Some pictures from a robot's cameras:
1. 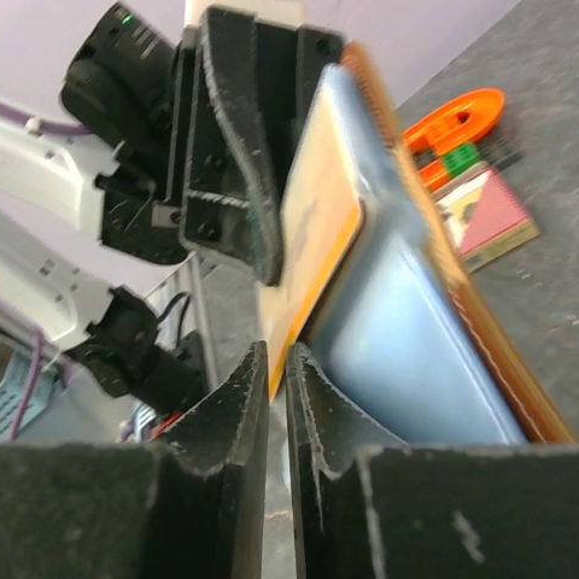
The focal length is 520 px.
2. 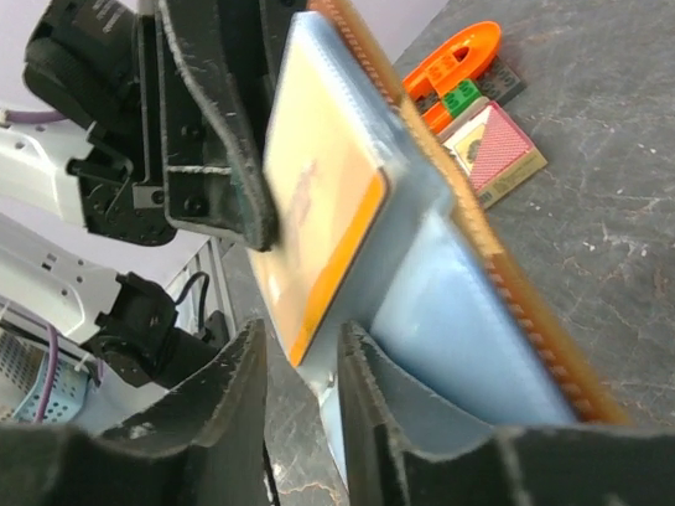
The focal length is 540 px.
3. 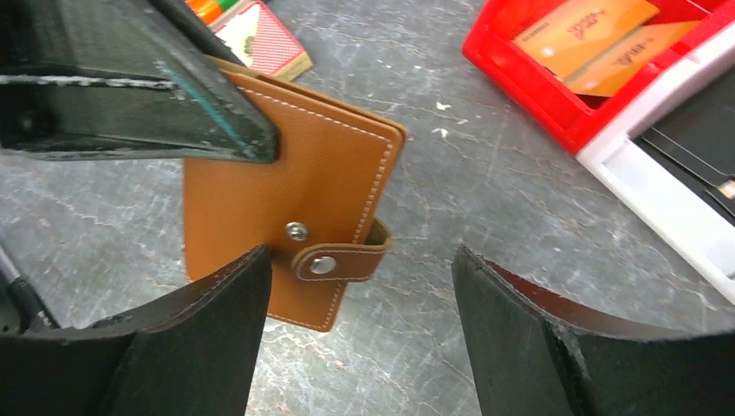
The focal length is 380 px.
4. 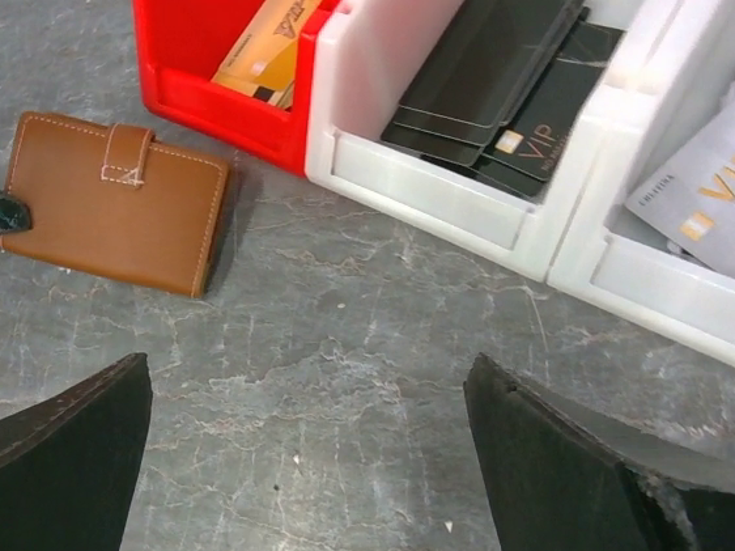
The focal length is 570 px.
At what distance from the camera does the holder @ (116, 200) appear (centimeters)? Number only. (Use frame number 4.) 28.4
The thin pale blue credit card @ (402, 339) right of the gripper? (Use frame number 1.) Yes
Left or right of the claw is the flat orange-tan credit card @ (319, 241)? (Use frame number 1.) right
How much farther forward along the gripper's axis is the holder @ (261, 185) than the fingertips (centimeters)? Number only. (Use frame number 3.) 1.1
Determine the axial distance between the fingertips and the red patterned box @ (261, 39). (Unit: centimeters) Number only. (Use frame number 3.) 26.3
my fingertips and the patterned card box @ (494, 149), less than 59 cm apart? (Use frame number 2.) Yes
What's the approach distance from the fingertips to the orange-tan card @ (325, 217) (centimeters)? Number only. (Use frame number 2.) 1.5
